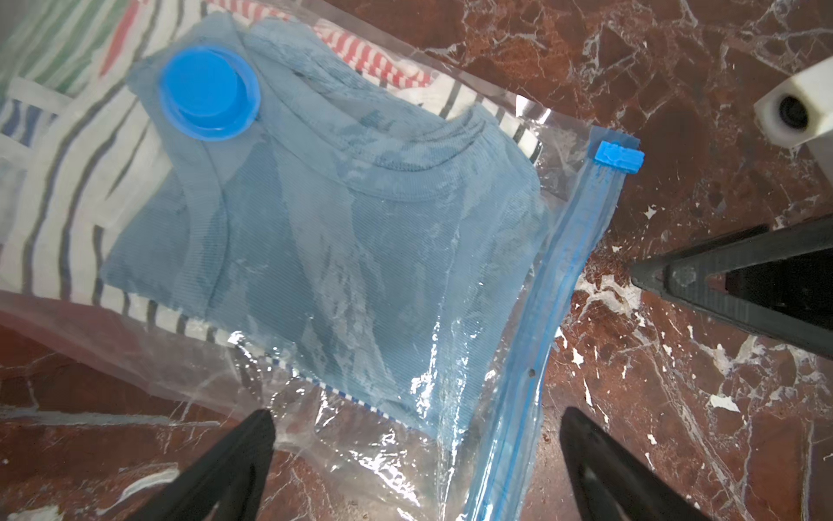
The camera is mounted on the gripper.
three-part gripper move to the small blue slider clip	14.5 cm to the right; 5.5 cm up; 15.2 cm forward.
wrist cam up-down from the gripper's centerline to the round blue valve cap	9.1 cm up.
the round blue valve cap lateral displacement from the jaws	11.2 cm to the left.
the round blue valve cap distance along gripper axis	11.6 cm.
